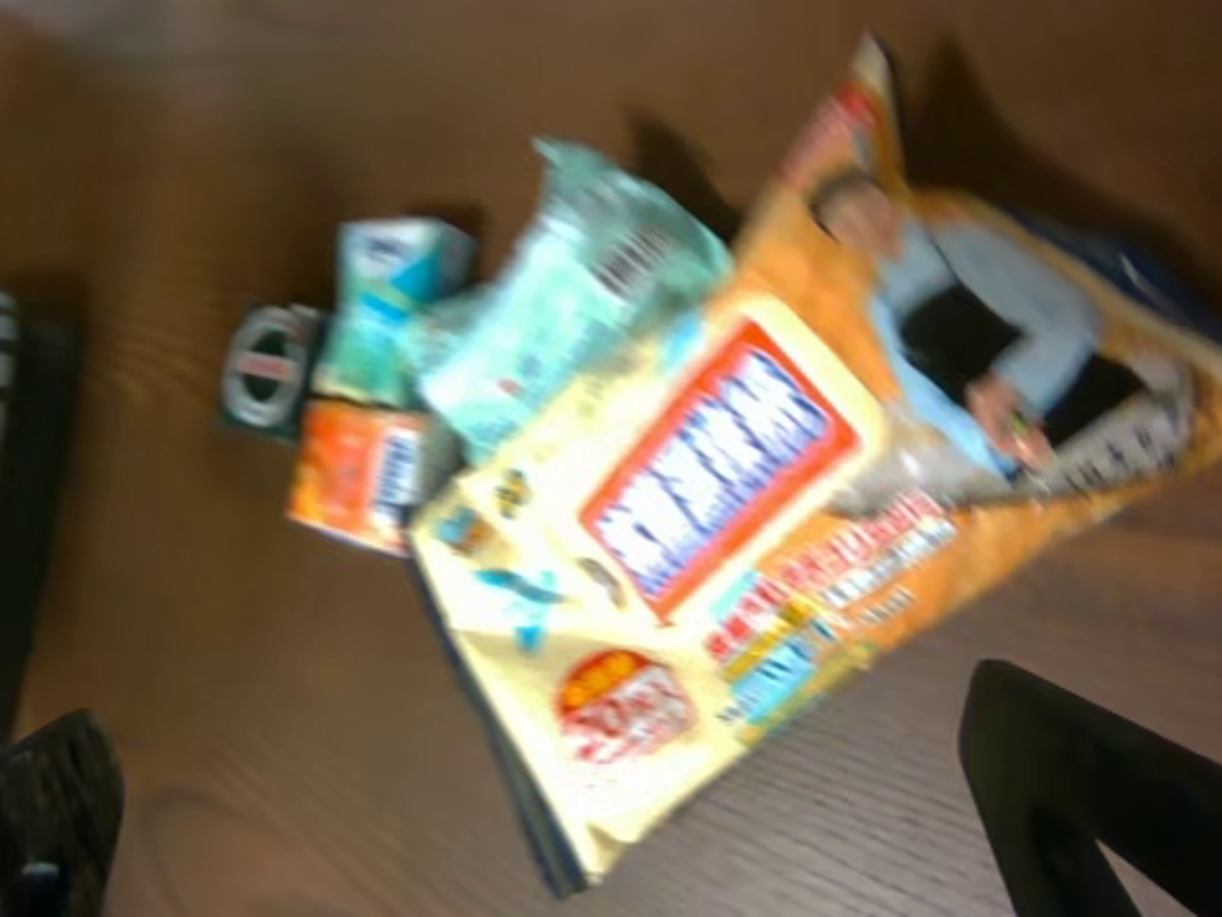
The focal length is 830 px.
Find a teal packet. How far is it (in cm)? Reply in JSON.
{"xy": [619, 263], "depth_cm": 24.6}
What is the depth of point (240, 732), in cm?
39.7
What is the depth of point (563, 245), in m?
0.252
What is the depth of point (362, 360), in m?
0.325
